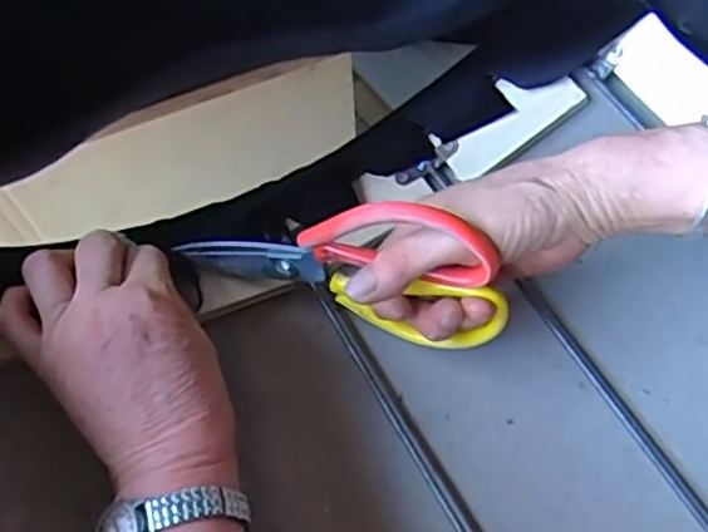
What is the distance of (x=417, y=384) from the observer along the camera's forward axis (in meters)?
0.454

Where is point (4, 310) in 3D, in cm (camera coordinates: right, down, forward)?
(-16.9, 2.2, 35.4)

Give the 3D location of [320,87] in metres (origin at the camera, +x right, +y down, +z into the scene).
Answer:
(-0.033, -0.176, 0.718)

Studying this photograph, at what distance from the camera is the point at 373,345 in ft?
1.518

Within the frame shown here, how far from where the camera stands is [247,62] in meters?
0.560

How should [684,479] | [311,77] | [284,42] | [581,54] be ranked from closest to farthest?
[684,479] < [581,54] < [284,42] < [311,77]

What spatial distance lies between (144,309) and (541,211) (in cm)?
19.4

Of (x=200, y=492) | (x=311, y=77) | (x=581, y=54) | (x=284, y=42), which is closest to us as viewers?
(x=200, y=492)

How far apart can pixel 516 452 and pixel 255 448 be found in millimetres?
155

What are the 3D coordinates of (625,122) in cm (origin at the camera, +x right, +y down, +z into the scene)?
(17.1, -9.0, 45.8)

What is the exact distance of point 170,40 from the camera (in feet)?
1.840

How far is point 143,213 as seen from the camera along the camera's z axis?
2.324 ft

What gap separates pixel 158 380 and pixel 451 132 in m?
0.273

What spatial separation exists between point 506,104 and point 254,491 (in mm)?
299

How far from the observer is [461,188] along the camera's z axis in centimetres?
37.2

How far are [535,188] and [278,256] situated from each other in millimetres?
151

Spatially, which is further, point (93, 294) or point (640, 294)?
point (640, 294)

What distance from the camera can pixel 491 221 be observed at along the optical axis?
354mm

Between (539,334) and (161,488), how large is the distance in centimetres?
24.0

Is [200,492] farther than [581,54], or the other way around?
[581,54]

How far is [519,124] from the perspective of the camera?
0.489m

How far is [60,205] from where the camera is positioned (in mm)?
655

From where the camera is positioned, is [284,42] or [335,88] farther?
[335,88]
